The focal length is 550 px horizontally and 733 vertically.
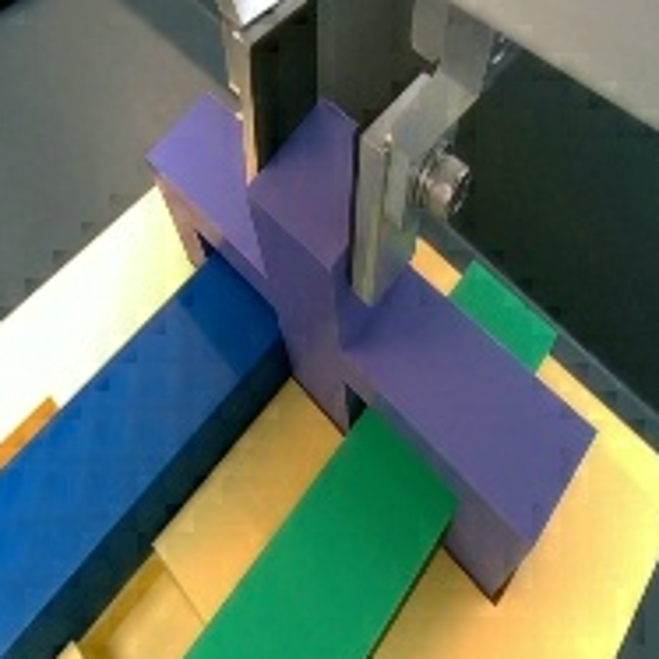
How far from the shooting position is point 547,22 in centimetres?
6.9

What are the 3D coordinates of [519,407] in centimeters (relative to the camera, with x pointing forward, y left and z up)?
(15.8, -5.4, -1.6)

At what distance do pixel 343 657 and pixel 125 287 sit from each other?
5.63 inches

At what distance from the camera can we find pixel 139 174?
0.33 metres

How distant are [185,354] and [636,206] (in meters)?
0.20

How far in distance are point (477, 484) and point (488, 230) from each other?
0.18 metres

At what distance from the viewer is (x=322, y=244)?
138mm

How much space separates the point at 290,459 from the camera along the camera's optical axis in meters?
0.20

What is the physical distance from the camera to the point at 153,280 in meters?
0.23

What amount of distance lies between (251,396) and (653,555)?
0.486 ft

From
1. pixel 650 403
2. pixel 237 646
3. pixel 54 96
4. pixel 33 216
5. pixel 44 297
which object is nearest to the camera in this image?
pixel 237 646

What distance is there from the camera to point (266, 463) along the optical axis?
0.20 metres

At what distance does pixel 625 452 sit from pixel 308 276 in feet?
0.47

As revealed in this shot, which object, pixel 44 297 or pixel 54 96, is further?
pixel 54 96

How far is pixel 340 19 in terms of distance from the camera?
0.31 metres

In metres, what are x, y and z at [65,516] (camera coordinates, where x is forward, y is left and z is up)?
(0.161, 0.080, -0.042)

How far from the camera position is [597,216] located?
0.27 m

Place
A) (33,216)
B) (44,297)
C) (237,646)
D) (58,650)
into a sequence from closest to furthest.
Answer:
(237,646) → (58,650) → (44,297) → (33,216)

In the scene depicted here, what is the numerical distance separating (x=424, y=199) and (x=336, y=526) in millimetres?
83

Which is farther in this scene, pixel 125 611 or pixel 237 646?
pixel 125 611

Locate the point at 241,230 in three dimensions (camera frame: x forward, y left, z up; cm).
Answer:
(18.0, 2.9, 2.4)

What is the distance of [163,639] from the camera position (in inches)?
7.71

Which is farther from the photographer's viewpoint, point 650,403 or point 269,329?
point 650,403
